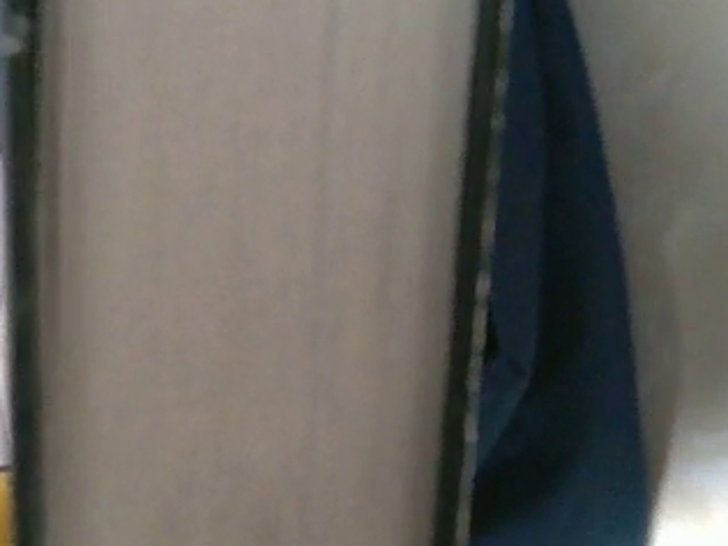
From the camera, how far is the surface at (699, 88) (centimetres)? 20.3 centimetres.
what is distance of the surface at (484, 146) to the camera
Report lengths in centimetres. 5.7 centimetres.
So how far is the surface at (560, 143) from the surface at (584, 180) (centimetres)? 1.0 centimetres.
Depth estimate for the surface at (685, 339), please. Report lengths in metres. 0.208 metres.
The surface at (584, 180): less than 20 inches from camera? Yes.
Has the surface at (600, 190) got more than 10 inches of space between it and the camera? No.
